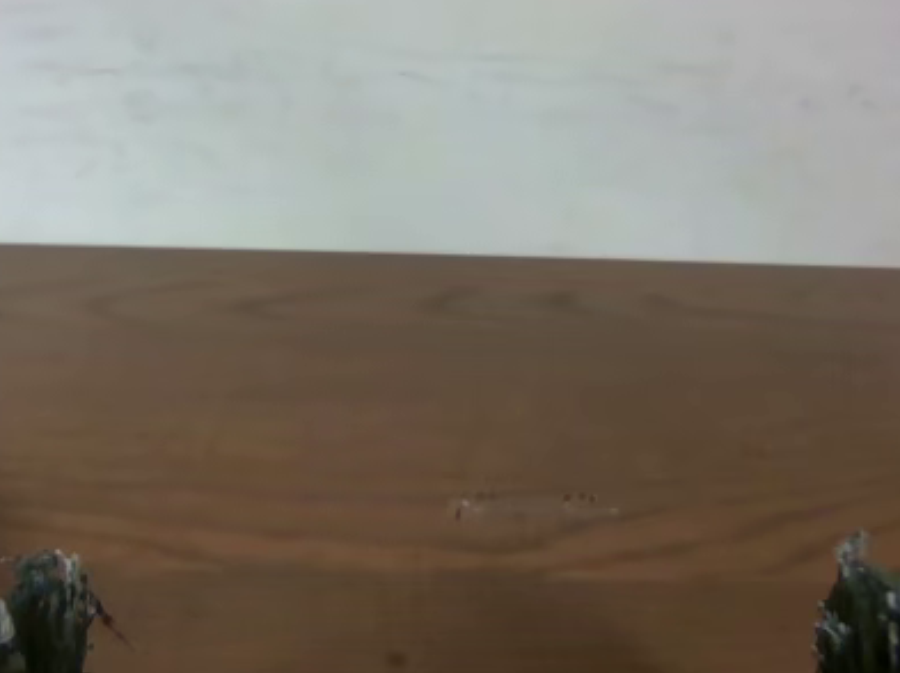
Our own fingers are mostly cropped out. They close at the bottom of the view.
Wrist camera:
In the gripper's forward direction, the gap from the tips to the wooden side board at pixel x=454, y=495 measures 0.23 m.
